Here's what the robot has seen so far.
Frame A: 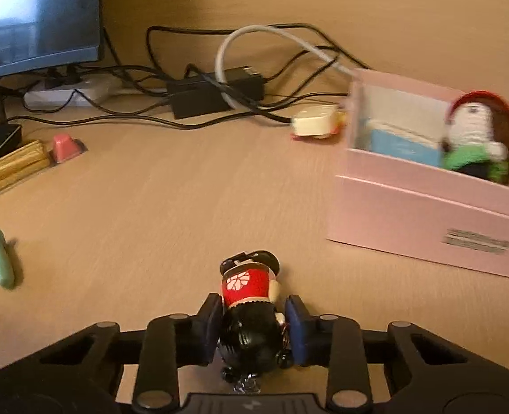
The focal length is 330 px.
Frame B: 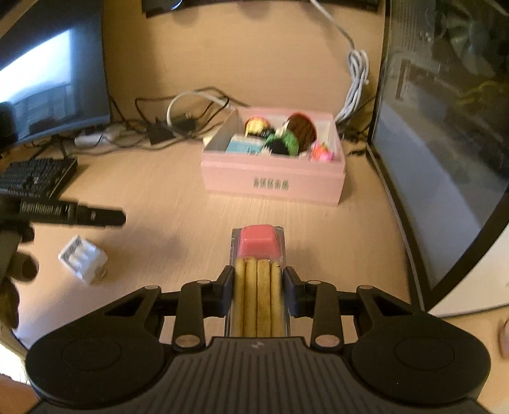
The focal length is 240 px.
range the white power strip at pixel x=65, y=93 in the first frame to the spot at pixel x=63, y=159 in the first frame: 7.3 in
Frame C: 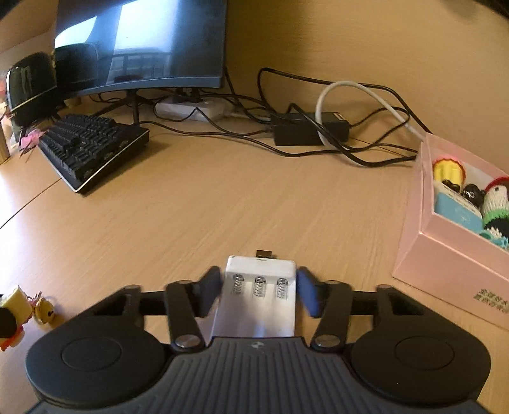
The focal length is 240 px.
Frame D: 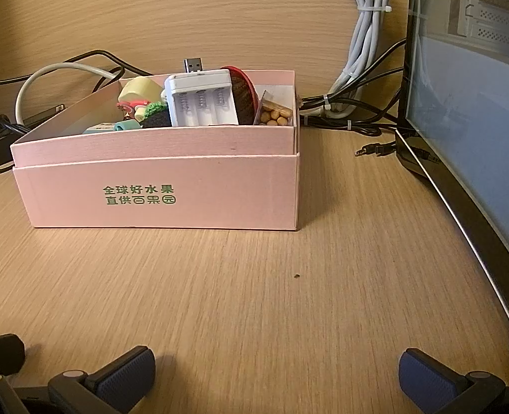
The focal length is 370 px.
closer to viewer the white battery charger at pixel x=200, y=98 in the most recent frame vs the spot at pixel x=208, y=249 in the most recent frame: the spot at pixel x=208, y=249 in the most recent frame
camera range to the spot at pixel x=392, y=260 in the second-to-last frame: 6.9 in
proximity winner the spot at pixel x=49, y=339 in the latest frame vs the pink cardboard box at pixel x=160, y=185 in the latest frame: the spot at pixel x=49, y=339 in the latest frame
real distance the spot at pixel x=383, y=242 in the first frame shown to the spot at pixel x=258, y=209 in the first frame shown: 3.6 in
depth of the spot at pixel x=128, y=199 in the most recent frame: 8.8 in
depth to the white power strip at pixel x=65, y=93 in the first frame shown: 16.4 in
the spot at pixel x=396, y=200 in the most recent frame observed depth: 10.4 in
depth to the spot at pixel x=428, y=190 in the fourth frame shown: 11.0 in
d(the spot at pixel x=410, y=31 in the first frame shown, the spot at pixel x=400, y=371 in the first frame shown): 14.9 in
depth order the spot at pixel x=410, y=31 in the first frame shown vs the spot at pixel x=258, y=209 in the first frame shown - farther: the spot at pixel x=410, y=31 in the first frame shown
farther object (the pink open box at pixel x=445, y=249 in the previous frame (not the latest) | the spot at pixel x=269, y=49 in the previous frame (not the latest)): the spot at pixel x=269, y=49 in the previous frame (not the latest)
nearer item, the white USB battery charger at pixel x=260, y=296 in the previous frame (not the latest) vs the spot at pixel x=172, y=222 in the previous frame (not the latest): the white USB battery charger at pixel x=260, y=296 in the previous frame (not the latest)
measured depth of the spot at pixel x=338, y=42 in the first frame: 13.9 in
